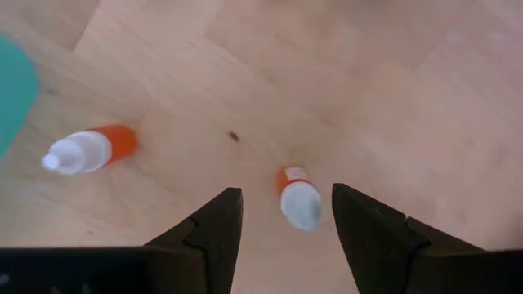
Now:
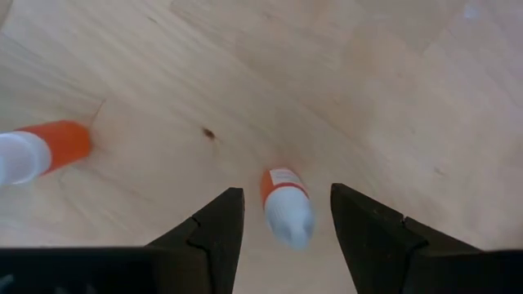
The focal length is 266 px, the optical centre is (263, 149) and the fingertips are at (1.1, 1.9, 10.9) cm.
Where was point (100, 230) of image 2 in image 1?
[139, 219]
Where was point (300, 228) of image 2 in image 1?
[310, 217]
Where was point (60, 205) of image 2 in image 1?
[107, 196]
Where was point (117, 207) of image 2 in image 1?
[154, 199]
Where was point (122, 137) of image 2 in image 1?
[162, 139]
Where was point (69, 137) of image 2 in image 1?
[120, 138]
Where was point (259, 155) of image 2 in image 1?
[275, 155]
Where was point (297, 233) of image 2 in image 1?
[308, 222]
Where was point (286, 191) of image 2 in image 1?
[299, 186]
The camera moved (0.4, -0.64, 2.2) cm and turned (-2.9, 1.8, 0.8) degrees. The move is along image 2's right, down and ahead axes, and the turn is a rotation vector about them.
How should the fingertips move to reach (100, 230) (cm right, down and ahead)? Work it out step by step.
Same point in image 1: (139, 219)
Lens distortion: small
With the camera's turn undone = (139, 219) rotated by (2.9, -1.8, -0.8) degrees = (131, 208)
Disparity in x = 131 - 100 = 31 px
Pixels from centre = 131 - 263 = -132 px
Depth = (focal length · move right - pixels from centre · move ahead) / disparity = (266 · 0.4 - (-132) · 2.2) / 31 = (106.4 - (-290.4)) / 31 = 396.8 / 31 = 12.8 cm
Right of the camera = (x - centre x) · depth / focal length = (100 - 263) · 12.8 / 266 = -7.8 cm
Down from the camera = (y - centre y) · depth / focal length = (230 - 149) · 12.8 / 266 = 3.9 cm
Offset = (right, down, depth) - fingertips = (-7.8, 3.9, 12.8) - (1.1, 1.9, 10.9) = (-8.9, 2.0, 1.9) cm
Between the fingers? no
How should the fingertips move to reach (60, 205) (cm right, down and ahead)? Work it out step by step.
Same point in image 1: (107, 196)
Lens distortion: small
With the camera's turn undone = (107, 196) rotated by (2.9, -1.8, -0.8) degrees = (97, 185)
Disparity in x = 97 - 60 = 37 px
Pixels from centre = 97 - 263 = -166 px
Depth = (focal length · move right - pixels from centre · move ahead) / disparity = (266 · 0.4 - (-166) · 2.2) / 37 = (106.4 - (-365.2)) / 37 = 471.6 / 37 = 12.7 cm
Right of the camera = (x - centre x) · depth / focal length = (60 - 263) · 12.7 / 266 = -9.7 cm
Down from the camera = (y - centre y) · depth / focal length = (205 - 149) · 12.7 / 266 = 2.7 cm
Offset = (right, down, depth) - fingertips = (-9.7, 2.7, 12.7) - (1.1, 1.9, 10.9) = (-10.8, 0.8, 1.8) cm
Between the fingers? no
